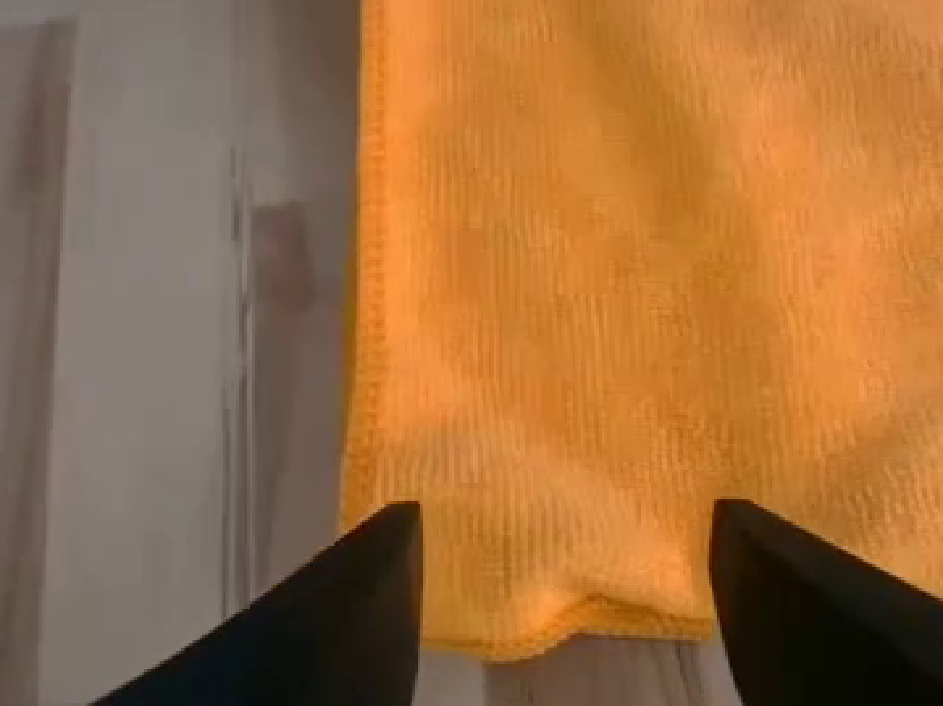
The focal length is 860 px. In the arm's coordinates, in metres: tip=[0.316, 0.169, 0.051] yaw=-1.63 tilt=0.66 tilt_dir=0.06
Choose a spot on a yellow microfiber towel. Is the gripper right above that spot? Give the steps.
Yellow microfiber towel: pixel (839, 208)
Where the gripper would land: (575, 568)
Error right in the image ~ 0.057 m
Error up in the image ~ 0.074 m
Image right, in the arm's axes = (cos(yaw), sin(yaw)) = (cos(-1.63), sin(-1.63)) = (-0.059, -0.998)
Image up, in the arm's axes = (-sin(yaw), cos(yaw)) = (0.998, -0.059)
Move = error right * image right + error up * image up = 0.057 * (-0.059, -0.998) + 0.074 * (0.998, -0.059) = (0.070, -0.061) m
New position = tip + move = (0.316, 0.169) + (0.070, -0.061) = (0.386, 0.108) m
Length of the move = sqrt(0.070**2 + (-0.061)**2) = 0.093 m
Lined up (within 0.02 m)? 0.093 >= 0.02, so no
